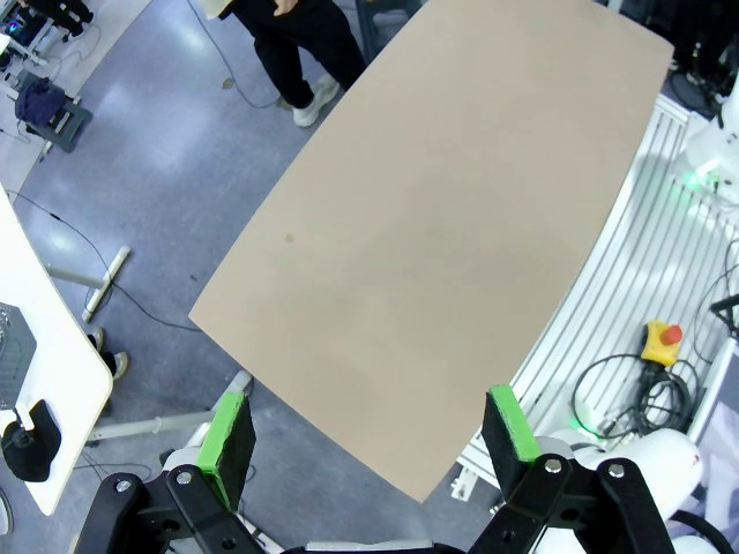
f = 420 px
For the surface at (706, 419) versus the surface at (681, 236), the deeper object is the surface at (681, 236).
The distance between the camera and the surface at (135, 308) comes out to six feet.
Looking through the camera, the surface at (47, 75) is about nine feet away.
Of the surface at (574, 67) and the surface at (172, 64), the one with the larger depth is the surface at (172, 64).
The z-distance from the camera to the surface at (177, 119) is seven feet.
